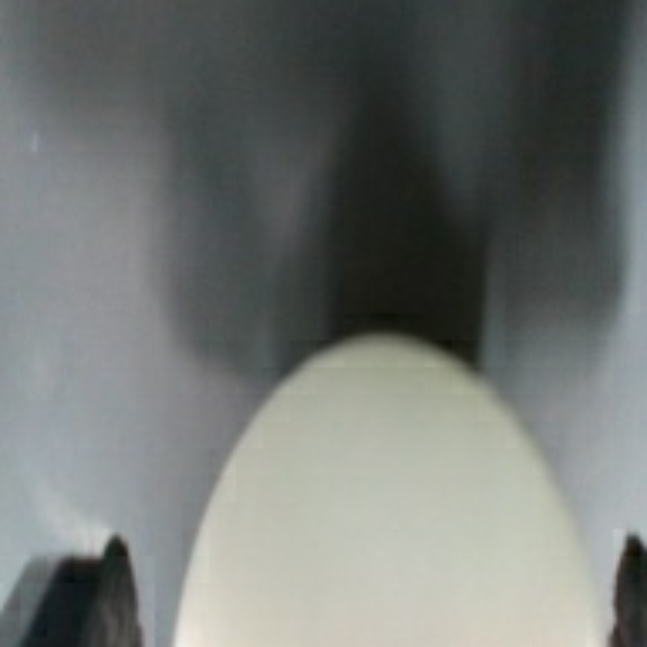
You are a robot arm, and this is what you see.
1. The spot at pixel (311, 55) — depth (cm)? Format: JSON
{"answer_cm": 7.8}
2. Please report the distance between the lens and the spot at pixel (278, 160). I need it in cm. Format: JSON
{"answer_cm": 8.6}
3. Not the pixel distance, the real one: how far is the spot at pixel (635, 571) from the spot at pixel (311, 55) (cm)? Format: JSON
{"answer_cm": 6.3}
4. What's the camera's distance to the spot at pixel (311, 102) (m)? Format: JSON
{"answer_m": 0.081}
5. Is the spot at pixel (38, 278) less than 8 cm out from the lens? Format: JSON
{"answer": false}
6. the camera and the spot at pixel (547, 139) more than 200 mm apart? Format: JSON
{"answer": false}
